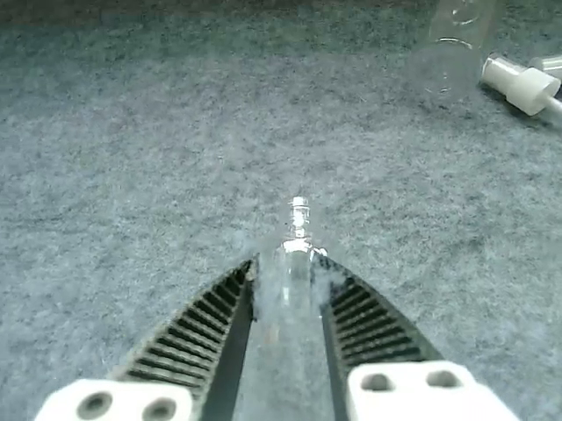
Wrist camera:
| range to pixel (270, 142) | 9.3 inches |
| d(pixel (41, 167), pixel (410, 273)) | 8.6 inches |
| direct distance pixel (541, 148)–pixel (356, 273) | 5.1 inches |
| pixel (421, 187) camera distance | 8.4 inches |
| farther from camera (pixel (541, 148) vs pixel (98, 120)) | pixel (98, 120) |
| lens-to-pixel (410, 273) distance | 7.3 inches |
